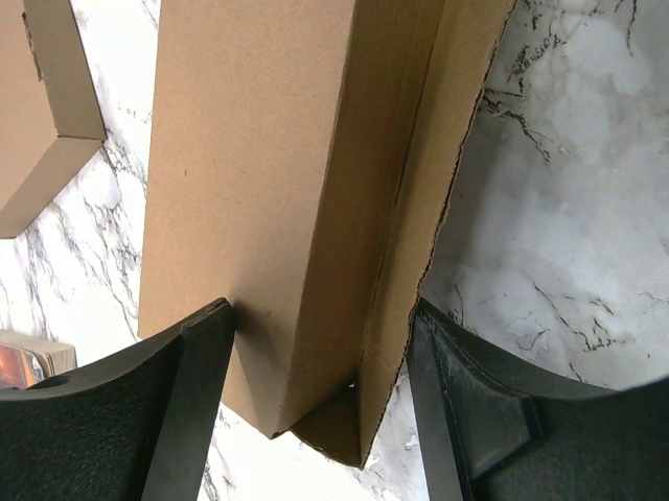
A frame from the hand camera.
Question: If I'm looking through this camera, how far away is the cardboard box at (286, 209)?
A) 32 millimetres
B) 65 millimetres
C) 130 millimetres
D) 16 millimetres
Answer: C

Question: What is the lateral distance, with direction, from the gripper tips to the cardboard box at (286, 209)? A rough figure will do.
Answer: Left 9 millimetres

